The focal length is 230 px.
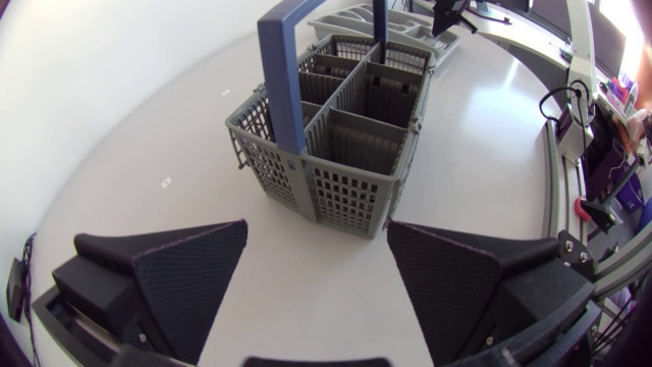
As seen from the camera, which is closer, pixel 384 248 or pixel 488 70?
pixel 384 248

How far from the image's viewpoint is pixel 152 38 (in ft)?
1.46

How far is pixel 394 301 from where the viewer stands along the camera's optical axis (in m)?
0.19

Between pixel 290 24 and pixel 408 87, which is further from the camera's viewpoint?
pixel 408 87

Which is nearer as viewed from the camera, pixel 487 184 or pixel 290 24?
pixel 290 24

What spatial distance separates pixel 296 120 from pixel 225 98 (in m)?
0.36

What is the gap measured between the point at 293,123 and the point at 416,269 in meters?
0.11

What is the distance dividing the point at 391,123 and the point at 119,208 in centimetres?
45.3

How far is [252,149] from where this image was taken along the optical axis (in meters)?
0.20

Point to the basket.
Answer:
[336, 153]

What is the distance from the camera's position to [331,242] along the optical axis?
23.4cm

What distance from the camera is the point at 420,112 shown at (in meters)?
0.18

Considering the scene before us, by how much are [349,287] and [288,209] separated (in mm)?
113

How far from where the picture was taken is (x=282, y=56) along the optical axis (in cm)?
11.0

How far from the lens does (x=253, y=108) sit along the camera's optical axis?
0.718 feet

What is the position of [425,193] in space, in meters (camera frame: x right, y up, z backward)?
(0.131, -0.033, -0.256)

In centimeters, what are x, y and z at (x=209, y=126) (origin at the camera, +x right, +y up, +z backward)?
(-19.3, 7.1, -38.1)

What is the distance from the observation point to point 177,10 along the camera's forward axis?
45.8 cm
